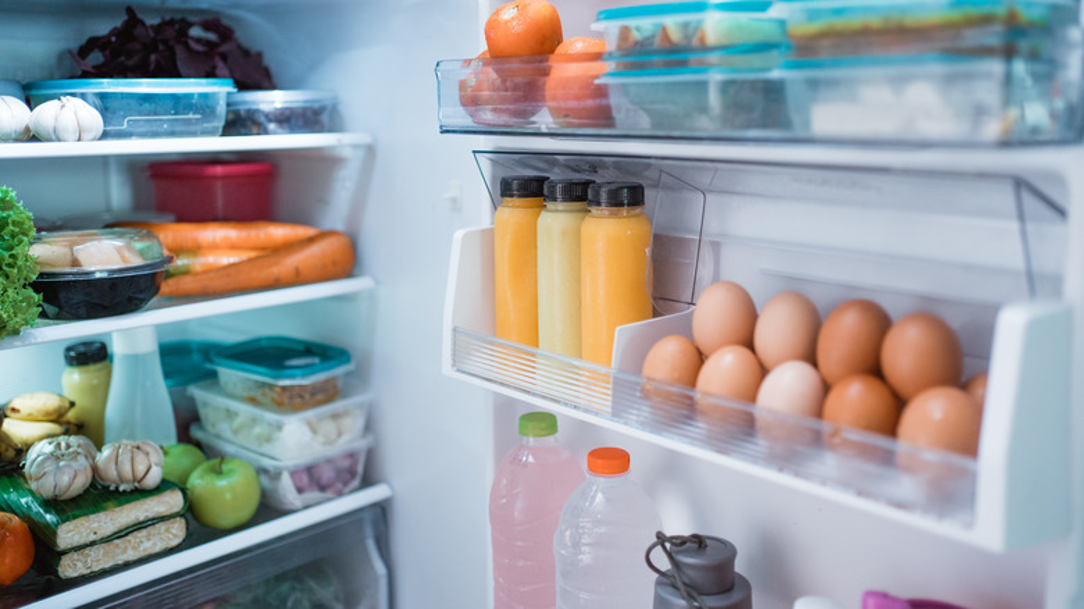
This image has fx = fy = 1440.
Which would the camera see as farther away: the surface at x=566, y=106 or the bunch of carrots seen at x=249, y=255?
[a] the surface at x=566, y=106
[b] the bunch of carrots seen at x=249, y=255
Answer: [b]
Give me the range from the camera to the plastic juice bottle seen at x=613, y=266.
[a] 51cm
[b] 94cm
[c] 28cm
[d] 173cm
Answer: [b]
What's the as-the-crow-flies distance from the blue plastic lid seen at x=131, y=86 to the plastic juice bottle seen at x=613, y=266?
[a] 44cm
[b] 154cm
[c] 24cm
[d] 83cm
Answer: [a]
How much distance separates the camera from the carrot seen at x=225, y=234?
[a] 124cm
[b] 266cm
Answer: [a]
